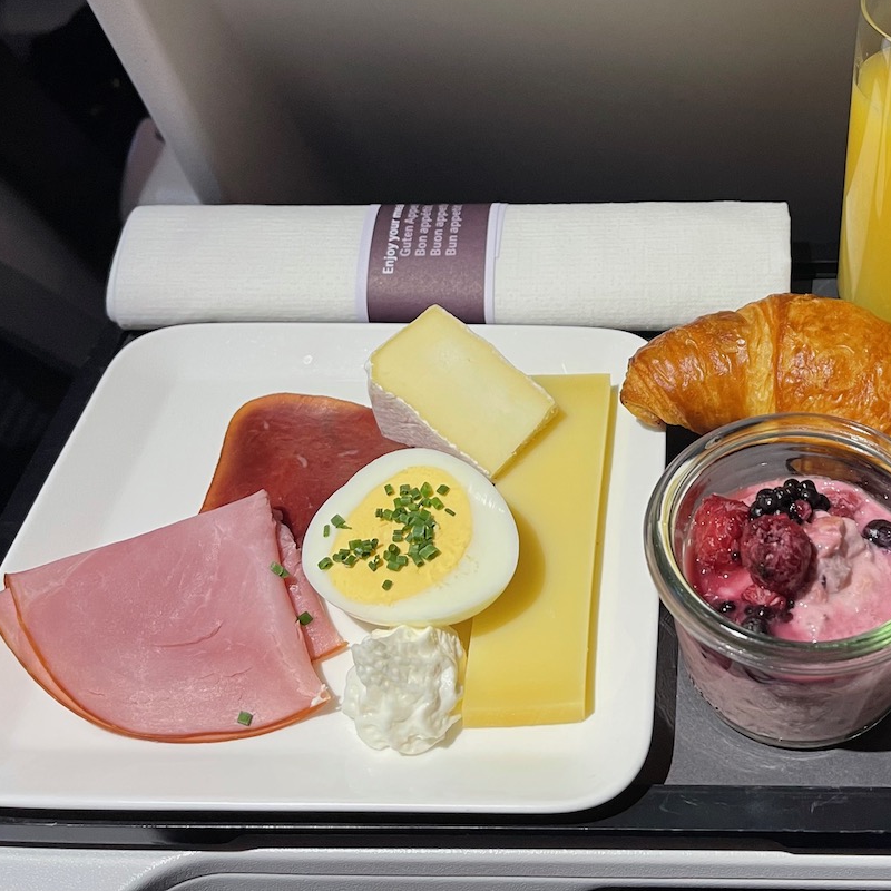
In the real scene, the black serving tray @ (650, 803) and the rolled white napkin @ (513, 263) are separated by 0.163 m, point to point.
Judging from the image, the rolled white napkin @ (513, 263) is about 0.199 m long.
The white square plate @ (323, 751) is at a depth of 0.379 m.
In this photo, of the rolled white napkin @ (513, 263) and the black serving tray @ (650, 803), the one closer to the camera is the black serving tray.
